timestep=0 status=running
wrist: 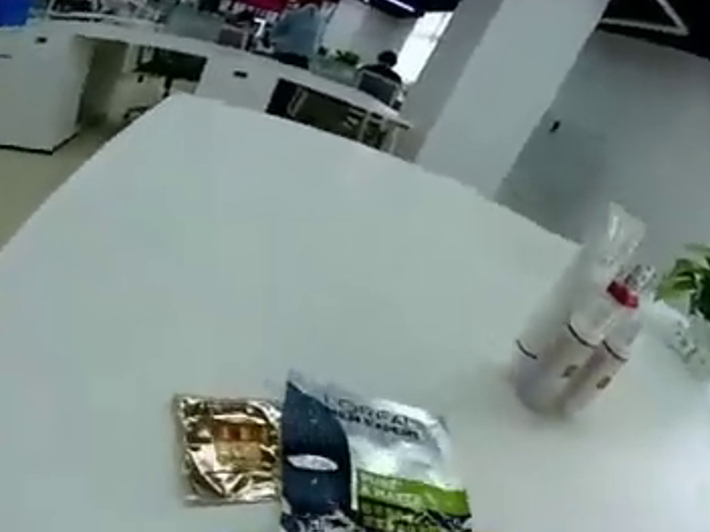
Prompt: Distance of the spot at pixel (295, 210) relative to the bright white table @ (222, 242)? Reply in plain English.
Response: Roughly 14.0 cm in a straight line.

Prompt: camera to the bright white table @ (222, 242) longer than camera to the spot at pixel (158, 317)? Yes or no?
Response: yes

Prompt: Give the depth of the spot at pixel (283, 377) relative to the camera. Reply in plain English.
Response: Roughly 25.2 cm from the viewpoint.

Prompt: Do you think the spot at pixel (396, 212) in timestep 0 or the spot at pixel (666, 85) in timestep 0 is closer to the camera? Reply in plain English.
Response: It looks like the spot at pixel (396, 212) in timestep 0 is nearer.

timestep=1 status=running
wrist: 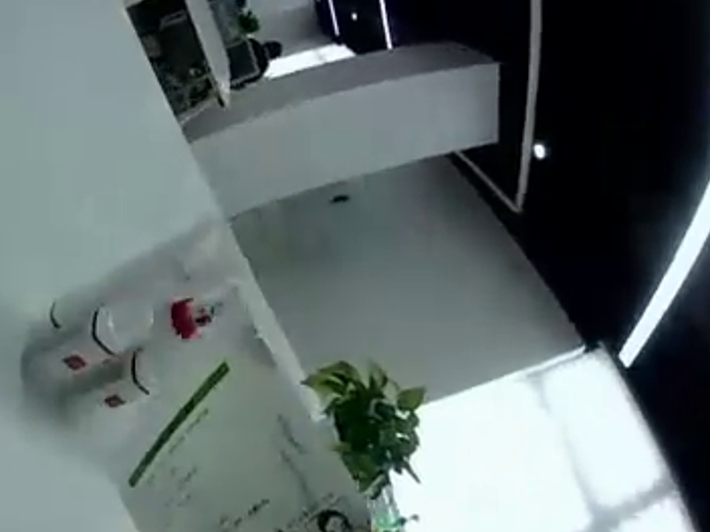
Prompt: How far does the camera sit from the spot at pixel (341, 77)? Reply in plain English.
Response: Around 274.4 cm.

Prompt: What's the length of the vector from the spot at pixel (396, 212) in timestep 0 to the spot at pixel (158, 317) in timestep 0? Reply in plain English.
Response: Estimated: 45.1 cm.

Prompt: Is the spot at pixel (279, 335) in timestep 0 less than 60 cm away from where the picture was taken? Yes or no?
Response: yes

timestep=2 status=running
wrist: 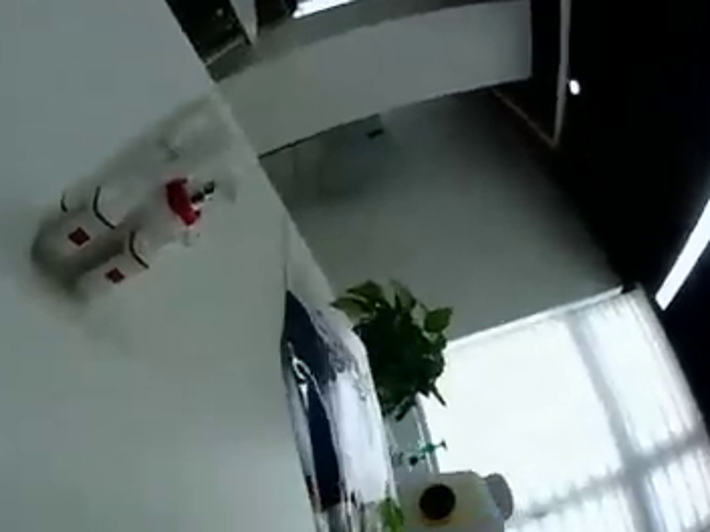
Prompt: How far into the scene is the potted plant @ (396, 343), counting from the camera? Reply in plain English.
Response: The depth is 106.3 cm.

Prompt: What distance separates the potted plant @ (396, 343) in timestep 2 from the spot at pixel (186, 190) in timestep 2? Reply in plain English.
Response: Approximately 81.4 cm.

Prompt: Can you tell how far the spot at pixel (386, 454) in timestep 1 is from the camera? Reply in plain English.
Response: The camera is 100.1 cm from the spot at pixel (386, 454) in timestep 1.

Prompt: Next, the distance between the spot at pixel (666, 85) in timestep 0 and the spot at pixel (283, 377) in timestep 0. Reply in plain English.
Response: The distance is about 346.3 cm.

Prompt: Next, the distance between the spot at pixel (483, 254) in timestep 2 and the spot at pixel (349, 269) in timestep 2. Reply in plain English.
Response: 92.0 cm or so.

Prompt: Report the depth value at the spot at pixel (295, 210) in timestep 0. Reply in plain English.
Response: Maybe 48.6 cm.

